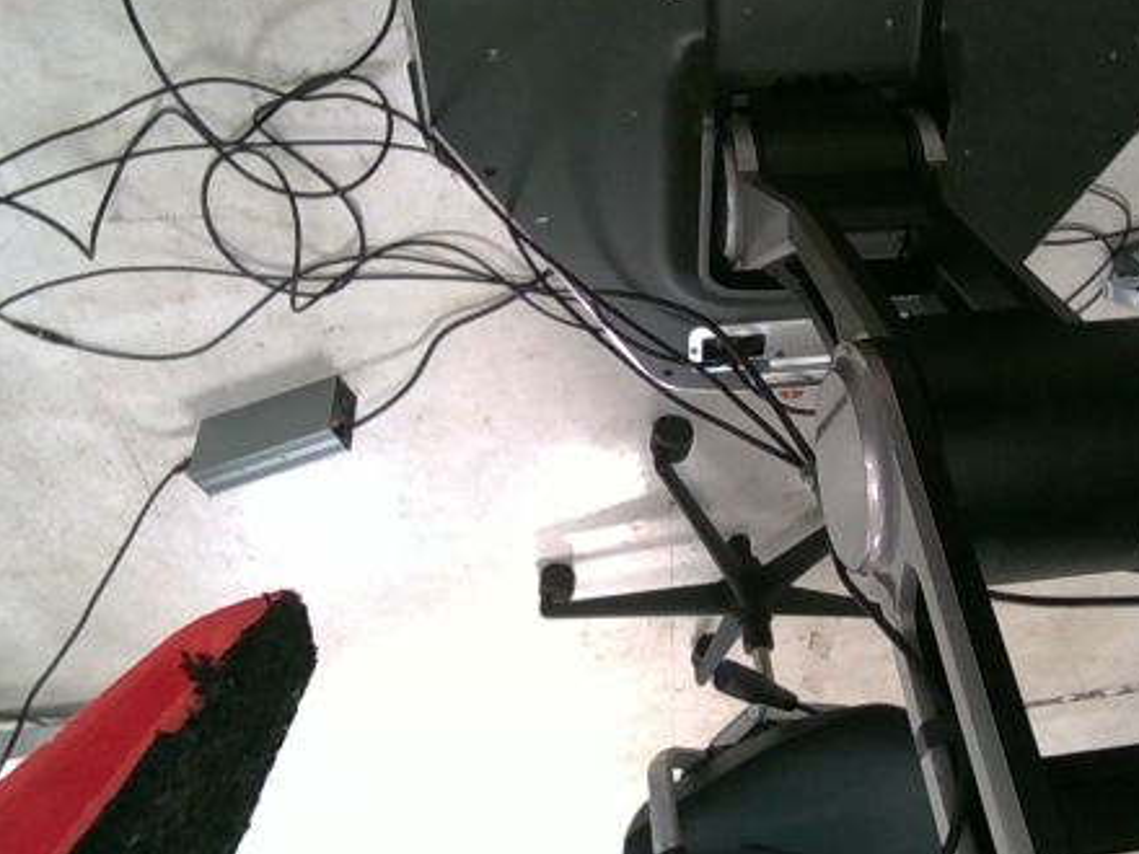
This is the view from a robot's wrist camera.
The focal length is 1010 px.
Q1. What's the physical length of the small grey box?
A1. Roughly 0.8 feet

